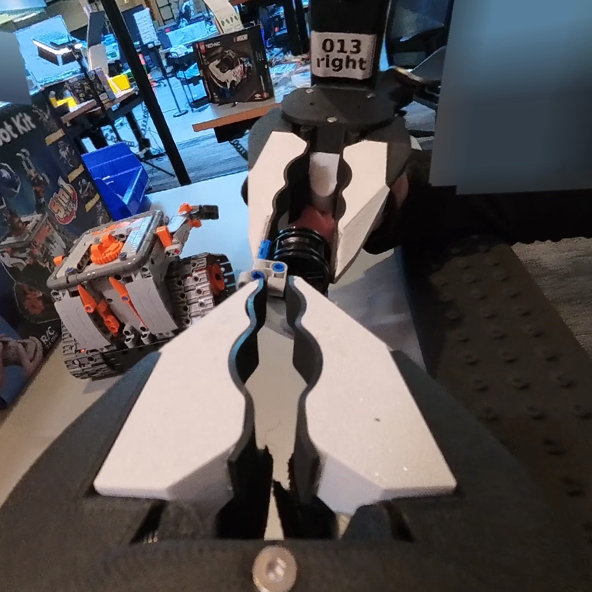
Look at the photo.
**So how far away from us is pixel <266, 480> in this picture? [centimeters] Roughly is fine. Spell it out.**
twenty-four centimetres

**How far back from the lens is pixel <44, 313>? [centimeters] Roughly is fine. Spell it out.**
forty-one centimetres

**how far away is pixel <295, 152> from the camera in this shot
[centimeters] Roughly is fine. Spell it out.**
twenty-two centimetres

**How do pixel <226, 364> and pixel <386, 288> compare, which is closer to the camera?**
pixel <226, 364>

**Find the distance between pixel <374, 330> and the camera. [centimeters] Roughly is fine. Spell it out.**
thirty-two centimetres

**Work out how far pixel <28, 218> is from the camera's viewpoint. [centimeters] Roughly is fine. Spell it out.**
forty centimetres

